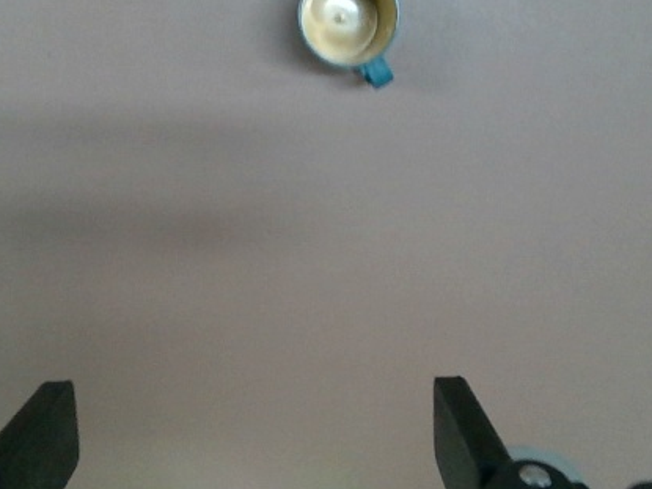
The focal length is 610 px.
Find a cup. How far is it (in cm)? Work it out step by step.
Location: (347, 13)
Edge pixels: (299, 18), (396, 28)
Span in the image = √((396 - 299)² + (28 - 18)²) = 98 px
True span ≈ 8.7 cm
Depth = focal length · true span / span in the image = 610 · 8.7 / 98 = 54.2 cm
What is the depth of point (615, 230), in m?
0.614
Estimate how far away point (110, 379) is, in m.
0.643
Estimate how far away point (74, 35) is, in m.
0.575
